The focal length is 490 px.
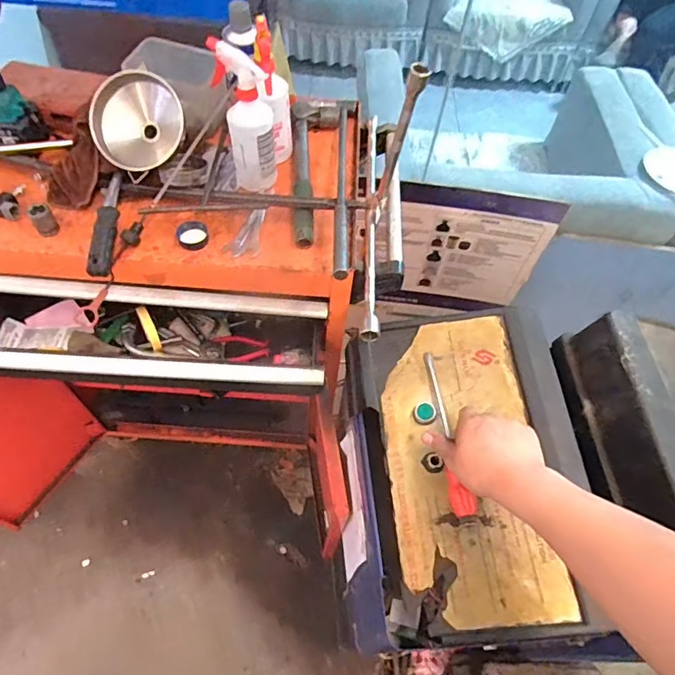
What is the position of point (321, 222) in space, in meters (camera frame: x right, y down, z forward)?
(-0.026, -0.185, 0.793)

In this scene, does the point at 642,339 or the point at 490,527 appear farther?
the point at 642,339

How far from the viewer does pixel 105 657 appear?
1239 mm

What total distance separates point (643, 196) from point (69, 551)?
1.764 m

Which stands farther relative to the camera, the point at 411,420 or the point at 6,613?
the point at 6,613

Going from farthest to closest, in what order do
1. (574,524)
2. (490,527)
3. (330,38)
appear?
(330,38) > (490,527) > (574,524)

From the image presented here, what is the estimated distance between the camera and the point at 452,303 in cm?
143.8

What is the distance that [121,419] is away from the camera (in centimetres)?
136.8

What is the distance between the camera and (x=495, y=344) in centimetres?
73.1

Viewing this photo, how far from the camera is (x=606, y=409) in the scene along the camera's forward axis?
2.312 feet

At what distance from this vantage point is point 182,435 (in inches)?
55.31

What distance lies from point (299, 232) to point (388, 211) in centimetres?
19.1

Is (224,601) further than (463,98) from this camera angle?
No

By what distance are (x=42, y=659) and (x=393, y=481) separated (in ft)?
3.908

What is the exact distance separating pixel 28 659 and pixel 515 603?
1293 mm

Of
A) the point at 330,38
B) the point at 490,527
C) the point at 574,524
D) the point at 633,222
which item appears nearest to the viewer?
the point at 574,524

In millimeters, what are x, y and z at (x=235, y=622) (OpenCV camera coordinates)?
(-272, 759, 1278)

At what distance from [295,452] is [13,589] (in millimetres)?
844

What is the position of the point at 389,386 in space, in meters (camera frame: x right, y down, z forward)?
(0.075, 0.072, 0.712)

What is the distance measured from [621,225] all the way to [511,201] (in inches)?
13.01

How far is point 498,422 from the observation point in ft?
1.901

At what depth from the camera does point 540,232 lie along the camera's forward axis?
3.932 feet

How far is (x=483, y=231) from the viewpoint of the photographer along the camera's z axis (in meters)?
1.237
